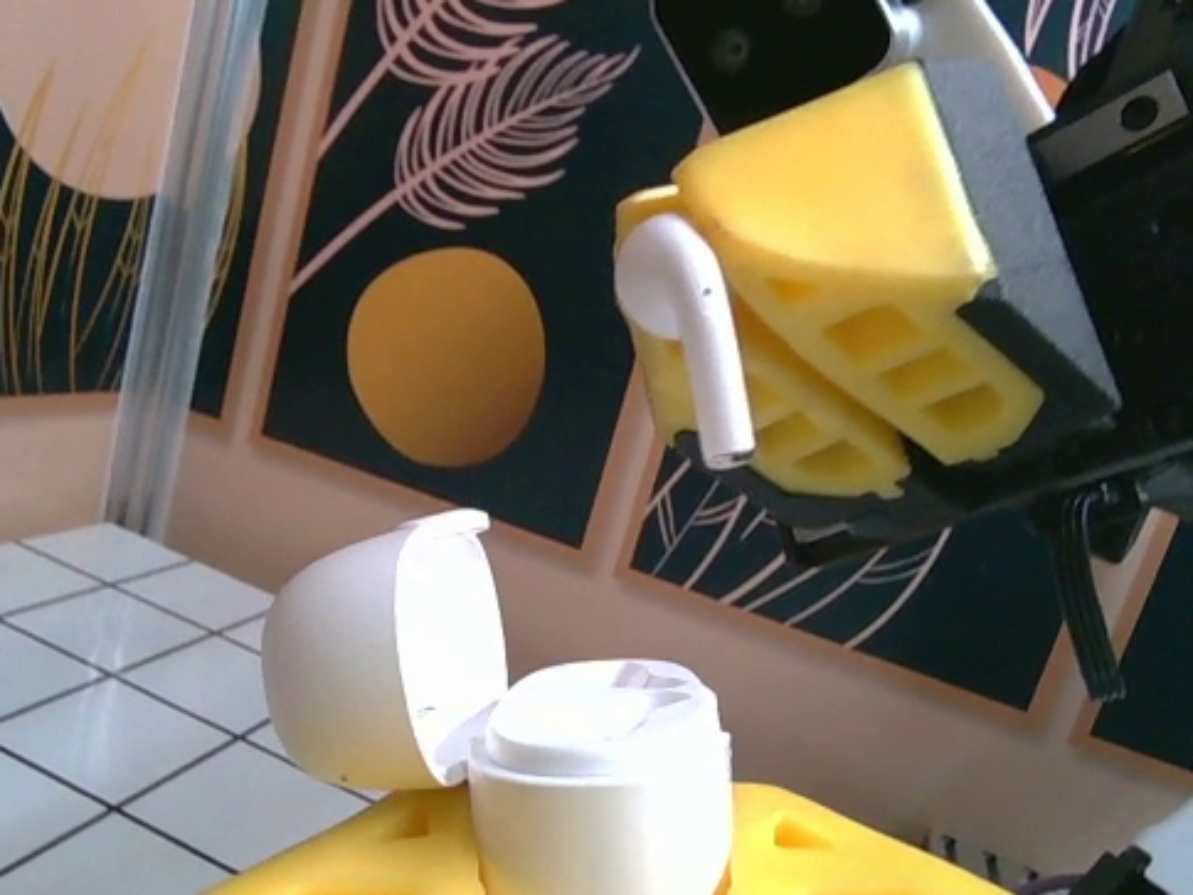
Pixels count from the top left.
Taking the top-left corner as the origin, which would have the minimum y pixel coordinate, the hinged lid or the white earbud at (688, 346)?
the white earbud

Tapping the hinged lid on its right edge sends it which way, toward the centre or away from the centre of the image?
away from the centre

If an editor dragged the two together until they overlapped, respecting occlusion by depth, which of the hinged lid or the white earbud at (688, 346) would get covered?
the white earbud

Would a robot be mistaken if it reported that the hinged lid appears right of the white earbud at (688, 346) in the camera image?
yes

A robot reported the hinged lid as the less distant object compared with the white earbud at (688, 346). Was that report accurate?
yes

